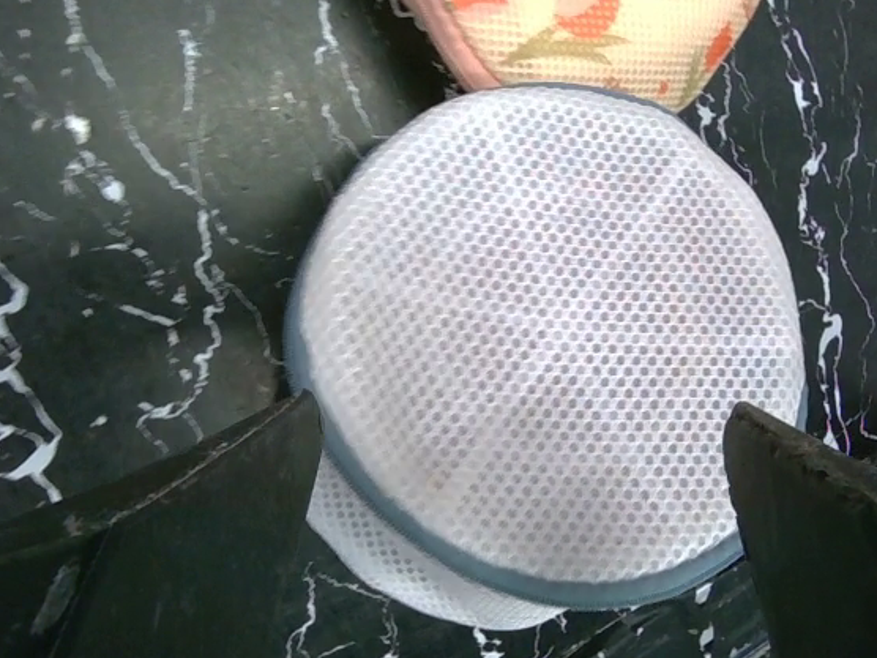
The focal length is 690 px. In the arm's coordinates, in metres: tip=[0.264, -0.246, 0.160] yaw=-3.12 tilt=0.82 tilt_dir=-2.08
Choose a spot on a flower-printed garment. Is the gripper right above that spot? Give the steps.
Flower-printed garment: at (615, 14)
Where the gripper would land: (449, 369)
Gap right in the image ≈ 0.087 m
Gap up in the image ≈ 0.111 m
Image right, in the arm's axes = (cos(yaw), sin(yaw)) = (cos(-3.12), sin(-3.12)) = (-1.000, -0.022)
Image up, in the arm's axes = (-sin(yaw), cos(yaw)) = (0.022, -1.000)
Move = gap right · image right + gap up · image up = 0.087 · (-1.000, -0.022) + 0.111 · (0.022, -1.000) = (-0.085, -0.113) m
Goal = tip + move = (0.264, -0.246) + (-0.085, -0.113) = (0.179, -0.359) m
Distance to move = √((-0.085)² + (-0.113)²) = 0.141 m
Lined up (within 0.02 m)? 0.141 ≥ 0.02, so no
